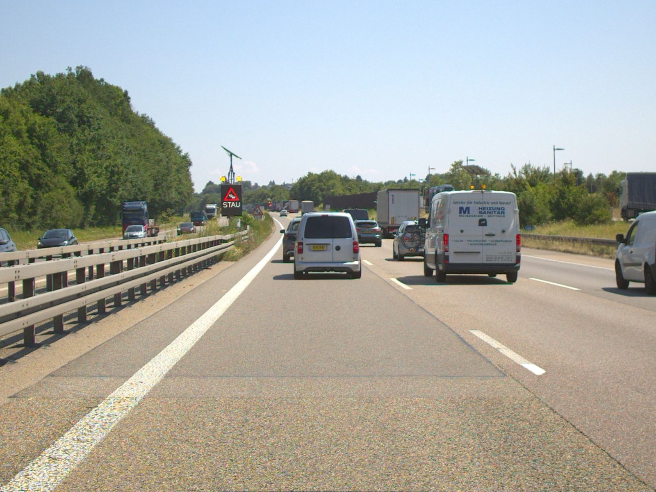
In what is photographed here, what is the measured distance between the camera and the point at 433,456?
30.3 feet

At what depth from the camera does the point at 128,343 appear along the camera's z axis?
17.5 metres

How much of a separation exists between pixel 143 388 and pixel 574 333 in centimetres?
819

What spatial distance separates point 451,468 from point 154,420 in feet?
9.31

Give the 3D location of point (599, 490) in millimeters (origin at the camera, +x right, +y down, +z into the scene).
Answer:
(1575, 1410, 8155)

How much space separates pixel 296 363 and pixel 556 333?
5.44 meters

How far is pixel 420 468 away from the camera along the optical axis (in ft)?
28.7

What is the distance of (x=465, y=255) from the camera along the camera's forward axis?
33.2m

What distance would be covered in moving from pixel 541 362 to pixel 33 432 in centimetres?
689

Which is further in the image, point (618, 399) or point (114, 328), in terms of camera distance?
point (114, 328)

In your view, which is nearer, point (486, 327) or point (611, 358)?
point (611, 358)

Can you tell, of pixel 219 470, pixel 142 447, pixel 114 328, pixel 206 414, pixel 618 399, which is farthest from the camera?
pixel 114 328

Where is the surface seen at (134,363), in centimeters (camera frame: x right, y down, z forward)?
(-207, 125, 1502)

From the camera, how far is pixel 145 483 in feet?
26.8

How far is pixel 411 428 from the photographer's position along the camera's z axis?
34.2ft

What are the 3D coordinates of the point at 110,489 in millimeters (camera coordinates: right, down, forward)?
(-1234, 1376, 7988)

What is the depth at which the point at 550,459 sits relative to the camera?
29.9 ft

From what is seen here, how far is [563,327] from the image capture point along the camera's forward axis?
20.1m

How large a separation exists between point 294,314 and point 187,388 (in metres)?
10.1

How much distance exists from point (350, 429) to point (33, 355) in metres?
6.64

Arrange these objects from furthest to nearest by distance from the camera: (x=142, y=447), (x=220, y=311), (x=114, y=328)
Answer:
(x=220, y=311) > (x=114, y=328) > (x=142, y=447)

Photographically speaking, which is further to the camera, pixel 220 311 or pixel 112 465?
pixel 220 311

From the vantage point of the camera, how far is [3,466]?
28.7ft
